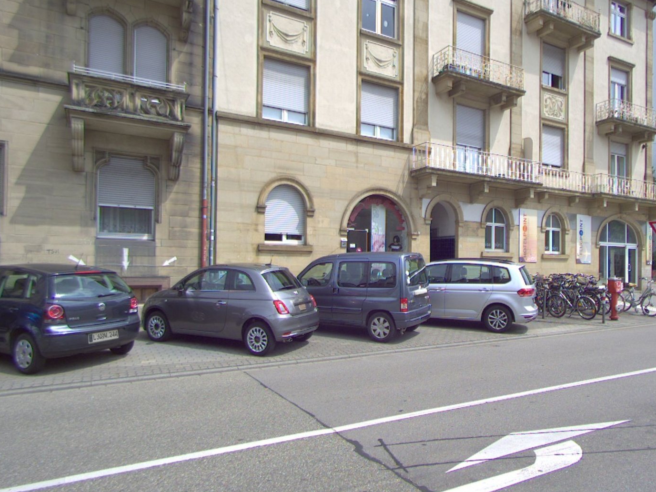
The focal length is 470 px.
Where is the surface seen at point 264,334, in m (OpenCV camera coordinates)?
(-1.07, 1.44, 8.10)

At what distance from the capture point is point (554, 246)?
2121cm

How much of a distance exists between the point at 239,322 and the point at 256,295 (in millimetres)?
578

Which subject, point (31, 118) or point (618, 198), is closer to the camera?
point (31, 118)

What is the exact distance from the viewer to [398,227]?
1865 centimetres

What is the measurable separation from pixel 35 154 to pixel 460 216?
1373cm

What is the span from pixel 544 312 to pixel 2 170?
14619 millimetres

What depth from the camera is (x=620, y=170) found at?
23447 mm

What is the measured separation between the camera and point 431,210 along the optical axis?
64.0 ft

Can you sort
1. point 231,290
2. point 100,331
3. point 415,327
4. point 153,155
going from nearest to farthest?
point 100,331 → point 231,290 → point 415,327 → point 153,155

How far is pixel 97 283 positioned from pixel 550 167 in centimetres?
1868

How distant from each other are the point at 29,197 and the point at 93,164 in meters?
1.64

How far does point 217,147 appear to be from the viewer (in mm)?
14139

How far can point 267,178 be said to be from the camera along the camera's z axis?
48.1 feet

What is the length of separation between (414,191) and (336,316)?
8.53 meters

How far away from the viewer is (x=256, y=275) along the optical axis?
8410mm

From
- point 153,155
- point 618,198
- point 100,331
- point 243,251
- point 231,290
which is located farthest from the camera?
point 618,198

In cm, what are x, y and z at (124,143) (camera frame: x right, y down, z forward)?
(-538, -261, 1305)

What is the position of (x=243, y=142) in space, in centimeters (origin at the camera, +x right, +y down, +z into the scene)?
(-251, -298, 1445)

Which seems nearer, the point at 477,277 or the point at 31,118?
the point at 477,277

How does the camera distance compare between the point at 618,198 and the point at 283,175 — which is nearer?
the point at 283,175

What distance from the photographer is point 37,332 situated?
676cm

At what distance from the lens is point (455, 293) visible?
11080mm
